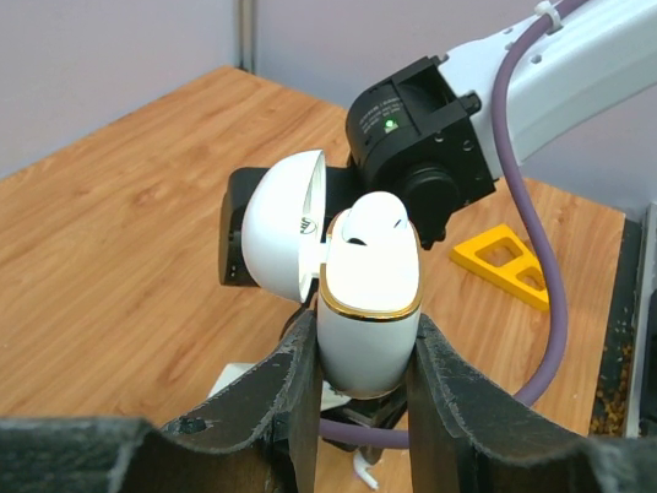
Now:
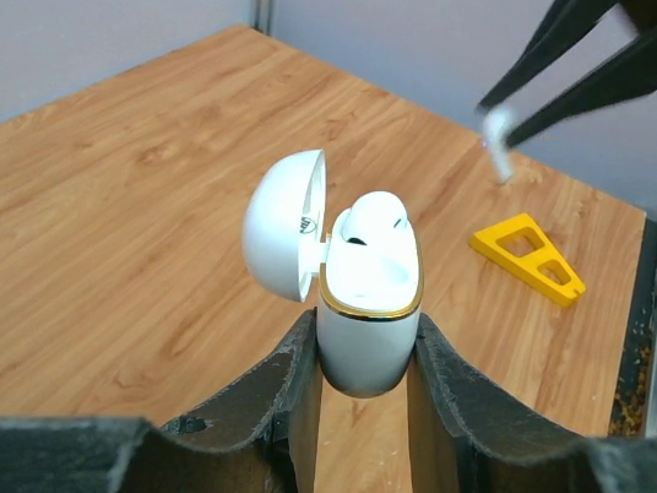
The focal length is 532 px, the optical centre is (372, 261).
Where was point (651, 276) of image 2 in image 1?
[632, 275]
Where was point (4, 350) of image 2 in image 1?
[13, 388]
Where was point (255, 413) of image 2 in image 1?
on the gripper
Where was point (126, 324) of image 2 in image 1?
[125, 356]
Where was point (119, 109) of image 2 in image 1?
[113, 156]
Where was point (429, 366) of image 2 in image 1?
on the gripper
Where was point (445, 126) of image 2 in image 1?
hidden
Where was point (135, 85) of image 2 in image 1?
[128, 132]
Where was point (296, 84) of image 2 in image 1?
[279, 117]
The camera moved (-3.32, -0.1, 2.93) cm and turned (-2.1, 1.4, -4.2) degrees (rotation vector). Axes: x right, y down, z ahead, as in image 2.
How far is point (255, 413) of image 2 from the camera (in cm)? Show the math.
In image 1: it moves with the camera, so can't triangulate
Depth by eye ~ 8.0 cm
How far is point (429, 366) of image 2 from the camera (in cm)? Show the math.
In image 1: it moves with the camera, so can't triangulate
Depth by eye ~ 10.7 cm
